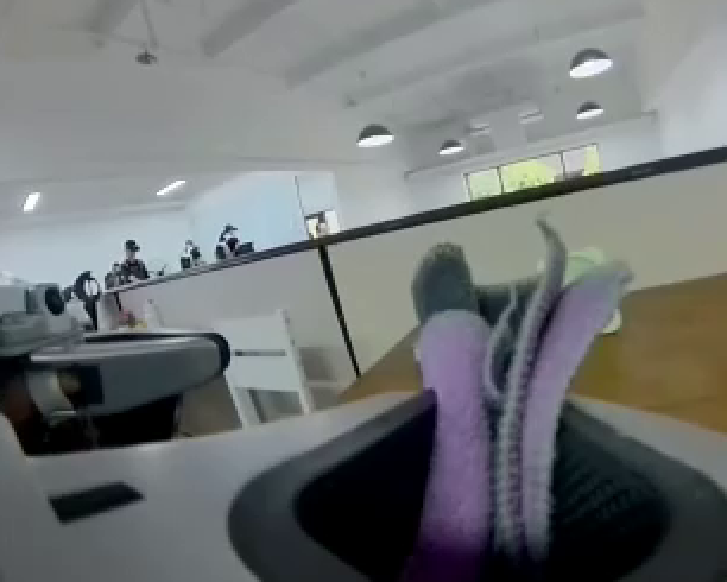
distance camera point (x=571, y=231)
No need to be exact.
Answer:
2 feet.
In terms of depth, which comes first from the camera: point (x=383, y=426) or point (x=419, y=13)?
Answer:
Point (x=383, y=426).
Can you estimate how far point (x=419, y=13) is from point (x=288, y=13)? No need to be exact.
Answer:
5 feet.
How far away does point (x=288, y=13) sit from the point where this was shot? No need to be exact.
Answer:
12 feet.
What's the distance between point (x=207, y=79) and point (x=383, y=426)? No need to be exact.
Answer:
18 feet.
